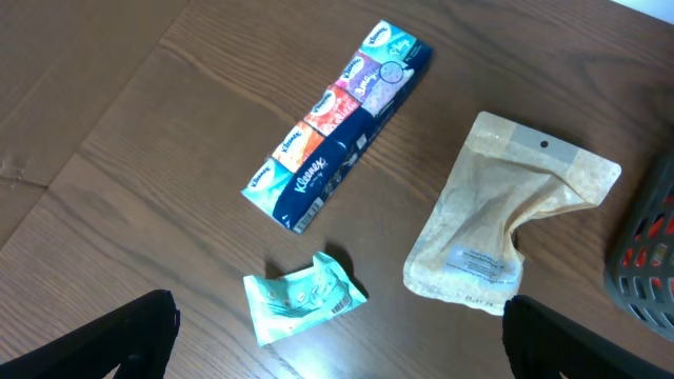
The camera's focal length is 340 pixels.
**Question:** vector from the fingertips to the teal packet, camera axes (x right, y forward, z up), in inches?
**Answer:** [-1.8, 11.1, -3.5]

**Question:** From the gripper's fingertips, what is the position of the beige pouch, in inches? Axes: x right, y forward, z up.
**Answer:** [7.9, 10.7, 1.9]

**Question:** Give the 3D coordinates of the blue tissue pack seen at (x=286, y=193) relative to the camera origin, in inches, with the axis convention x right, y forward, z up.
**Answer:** [-2.2, 14.6, -0.1]

